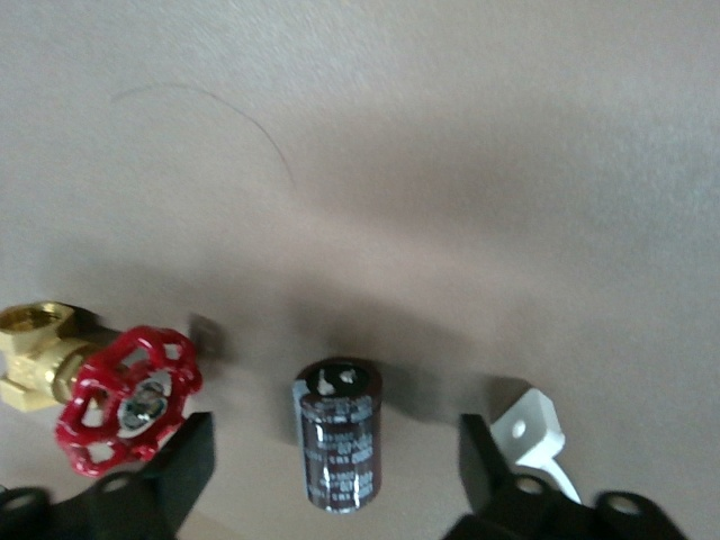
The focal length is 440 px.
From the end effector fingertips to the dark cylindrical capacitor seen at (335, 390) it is 3.3 centimetres.
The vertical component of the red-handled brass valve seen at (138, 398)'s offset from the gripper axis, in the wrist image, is 2.4 centimetres up.
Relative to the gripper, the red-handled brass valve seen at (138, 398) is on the left.
